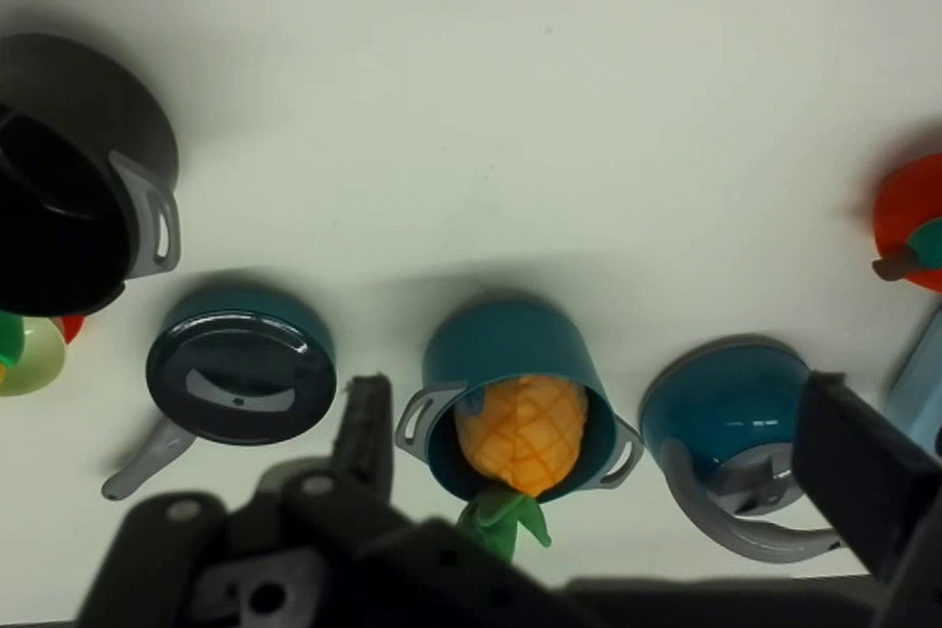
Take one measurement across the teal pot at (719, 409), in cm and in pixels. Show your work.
Real size ≈ 13.9 cm
Edges: (713, 343), (754, 558)
Size in the image = √((754 − 713)² + (558 − 343)²) = 219 px
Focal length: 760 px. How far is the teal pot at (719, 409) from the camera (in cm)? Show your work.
Distance = focal length × real size ÷ size in the image = 760 × 13.9 ÷ 219 = 48.2 cm
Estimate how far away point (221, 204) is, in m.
0.428
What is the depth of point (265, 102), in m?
0.395
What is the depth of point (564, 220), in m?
0.452
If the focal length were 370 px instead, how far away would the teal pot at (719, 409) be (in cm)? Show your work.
Distance = focal length × real size ÷ size in the image = 370 × 13.9 ÷ 219 = 23.5 cm
